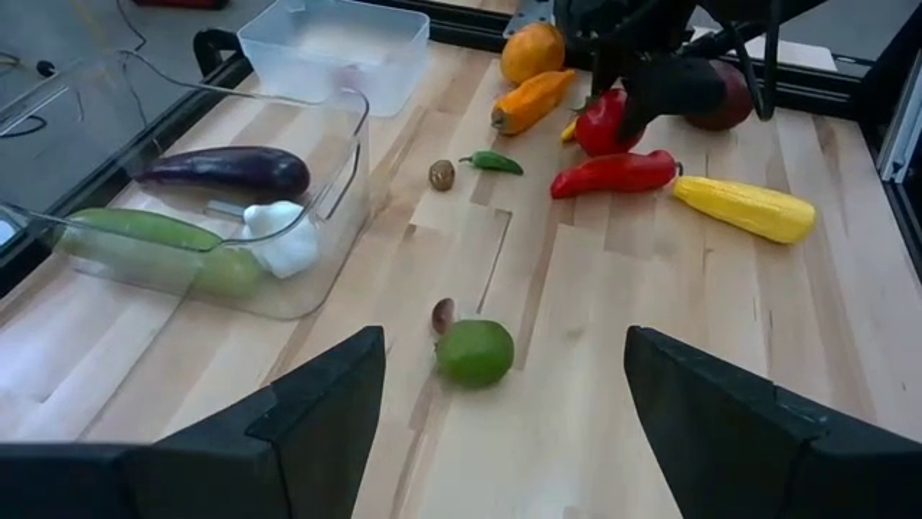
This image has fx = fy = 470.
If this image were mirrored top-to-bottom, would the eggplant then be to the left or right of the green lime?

left

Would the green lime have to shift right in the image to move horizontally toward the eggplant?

no

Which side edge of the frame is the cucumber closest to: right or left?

left

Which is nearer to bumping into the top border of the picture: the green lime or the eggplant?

the eggplant

